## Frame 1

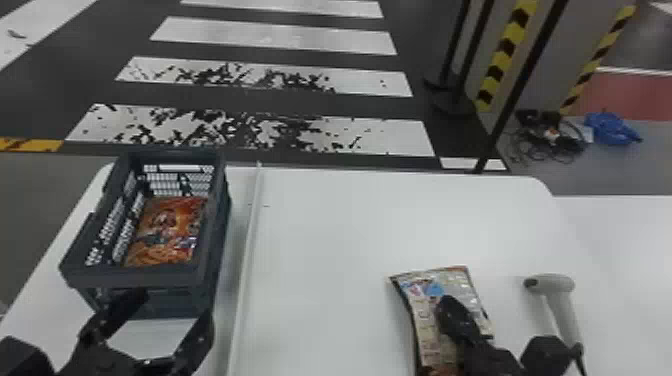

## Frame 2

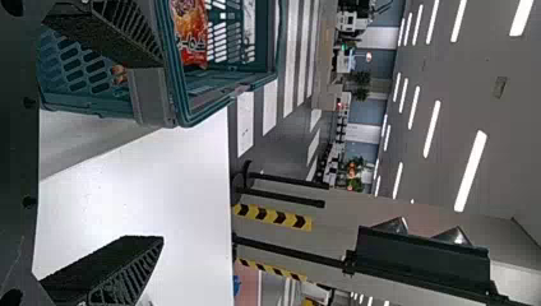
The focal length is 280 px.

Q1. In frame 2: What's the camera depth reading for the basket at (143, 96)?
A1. About 0.22 m.

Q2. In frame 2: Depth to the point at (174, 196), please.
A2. About 0.51 m.

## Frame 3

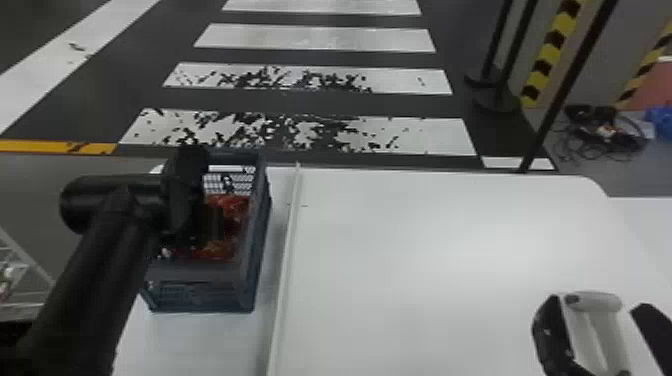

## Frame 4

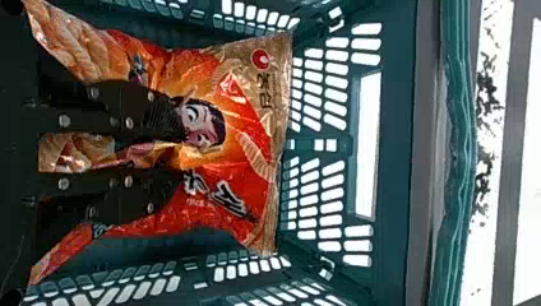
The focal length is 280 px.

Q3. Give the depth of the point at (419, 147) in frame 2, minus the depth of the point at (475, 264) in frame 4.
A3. 4.92 m.

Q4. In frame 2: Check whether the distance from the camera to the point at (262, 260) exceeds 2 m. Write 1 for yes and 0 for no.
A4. 1

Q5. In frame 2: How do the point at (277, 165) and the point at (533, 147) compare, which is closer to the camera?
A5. The point at (533, 147).

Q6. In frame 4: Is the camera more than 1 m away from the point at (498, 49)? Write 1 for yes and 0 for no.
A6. 1

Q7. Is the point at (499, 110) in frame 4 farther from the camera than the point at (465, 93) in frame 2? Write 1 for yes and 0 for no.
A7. 0

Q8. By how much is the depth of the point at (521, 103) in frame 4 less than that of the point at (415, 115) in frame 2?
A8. 5.64 m.

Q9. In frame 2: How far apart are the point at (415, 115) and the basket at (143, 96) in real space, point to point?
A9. About 8.64 m.

